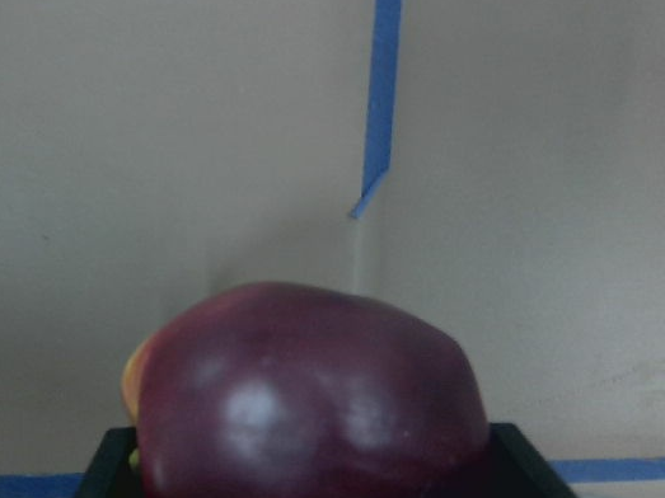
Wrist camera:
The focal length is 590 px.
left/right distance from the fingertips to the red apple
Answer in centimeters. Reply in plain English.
Estimate: 0.5 centimeters to the left.
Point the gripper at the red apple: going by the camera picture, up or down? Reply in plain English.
Should be up.
